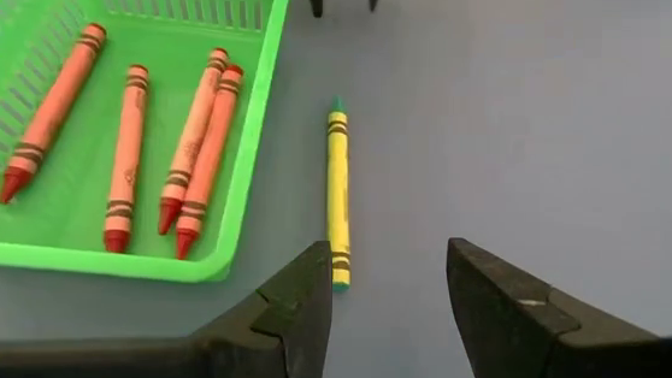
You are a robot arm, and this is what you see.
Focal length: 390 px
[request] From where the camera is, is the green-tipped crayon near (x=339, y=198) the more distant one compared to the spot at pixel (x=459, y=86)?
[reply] no
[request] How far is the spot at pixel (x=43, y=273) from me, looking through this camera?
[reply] 137 millimetres
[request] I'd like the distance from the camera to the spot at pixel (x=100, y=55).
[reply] 183 millimetres
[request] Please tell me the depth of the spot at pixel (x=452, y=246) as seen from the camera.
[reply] 100 millimetres
